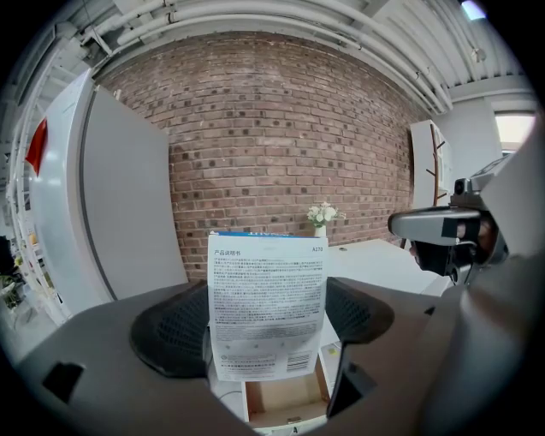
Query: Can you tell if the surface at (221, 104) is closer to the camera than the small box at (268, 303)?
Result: No.
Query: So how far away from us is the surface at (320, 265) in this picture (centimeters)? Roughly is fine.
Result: Around 9 cm.
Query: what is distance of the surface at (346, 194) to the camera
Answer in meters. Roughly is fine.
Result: Around 0.88 m.
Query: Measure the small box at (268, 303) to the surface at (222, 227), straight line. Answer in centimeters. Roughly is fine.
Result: Around 76 cm.
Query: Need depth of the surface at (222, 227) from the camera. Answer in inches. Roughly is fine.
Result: Around 30 in.
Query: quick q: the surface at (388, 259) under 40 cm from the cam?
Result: No.
